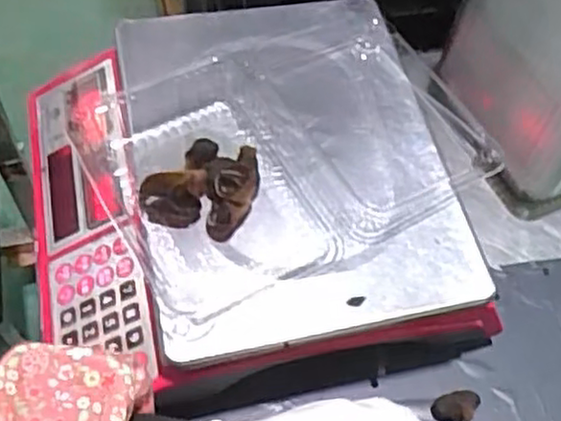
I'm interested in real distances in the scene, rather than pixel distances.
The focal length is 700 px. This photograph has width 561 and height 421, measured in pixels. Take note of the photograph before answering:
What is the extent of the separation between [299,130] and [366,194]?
7.1 cm

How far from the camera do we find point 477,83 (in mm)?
651

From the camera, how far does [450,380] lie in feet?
1.73

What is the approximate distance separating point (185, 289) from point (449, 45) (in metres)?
0.35

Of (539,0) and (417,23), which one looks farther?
(417,23)

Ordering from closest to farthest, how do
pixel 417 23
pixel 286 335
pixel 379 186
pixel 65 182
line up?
pixel 286 335
pixel 379 186
pixel 65 182
pixel 417 23

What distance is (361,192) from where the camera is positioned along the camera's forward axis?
1.594ft

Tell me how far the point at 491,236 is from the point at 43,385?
38.4cm

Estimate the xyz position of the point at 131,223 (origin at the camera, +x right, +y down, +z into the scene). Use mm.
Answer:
(-97, 9, 466)

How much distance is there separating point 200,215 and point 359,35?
0.676 ft

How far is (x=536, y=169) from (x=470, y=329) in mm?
166

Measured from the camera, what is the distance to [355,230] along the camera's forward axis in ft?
1.54

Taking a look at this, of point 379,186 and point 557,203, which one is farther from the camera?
point 557,203

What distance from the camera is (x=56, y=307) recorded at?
511 millimetres

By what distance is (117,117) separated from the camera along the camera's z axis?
1.667 ft

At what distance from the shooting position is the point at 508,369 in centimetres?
53.5

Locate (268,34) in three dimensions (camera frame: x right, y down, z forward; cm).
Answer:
(-0.9, -14.1, 56.2)

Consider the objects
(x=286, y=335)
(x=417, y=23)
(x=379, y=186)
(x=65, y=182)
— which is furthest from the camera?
(x=417, y=23)

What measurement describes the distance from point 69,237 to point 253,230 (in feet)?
0.49

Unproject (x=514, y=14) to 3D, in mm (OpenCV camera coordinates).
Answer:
(203, -170, 597)

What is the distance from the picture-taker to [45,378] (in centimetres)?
36.6

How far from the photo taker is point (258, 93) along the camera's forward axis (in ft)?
1.73

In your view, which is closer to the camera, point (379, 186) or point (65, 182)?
point (379, 186)
